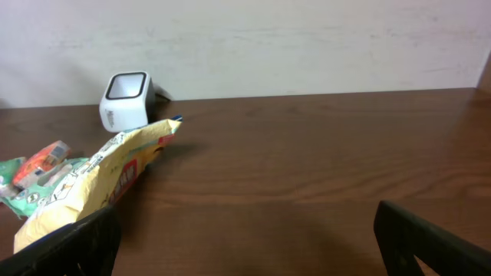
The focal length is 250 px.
* **finger-to-teal wipes packet at (31, 198) gap (millimeters):** 329
* **fingertip-to-yellowish packet at (93, 185) distance (millimeters):** 205
